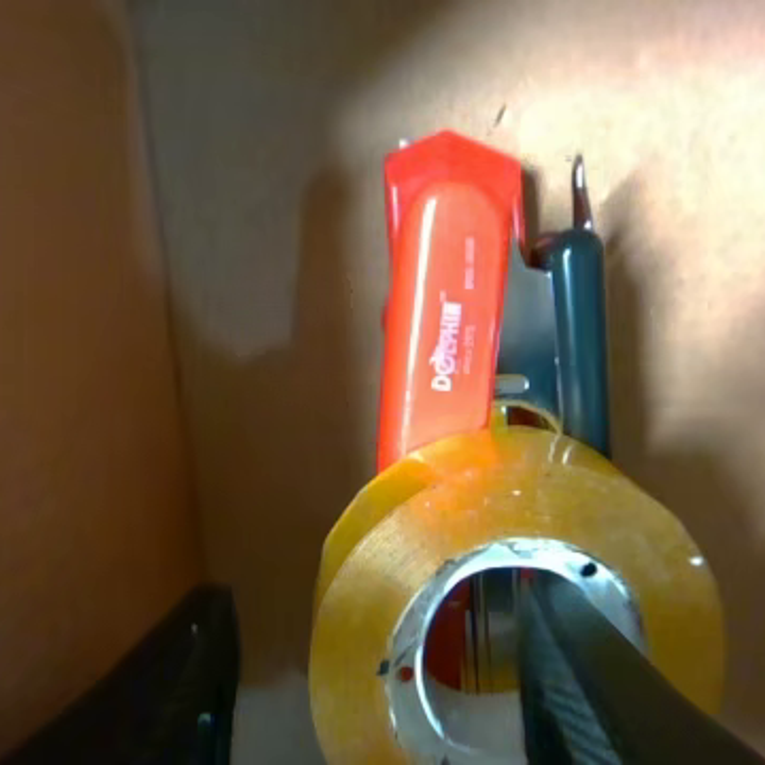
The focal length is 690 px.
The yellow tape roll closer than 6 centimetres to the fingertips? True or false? true
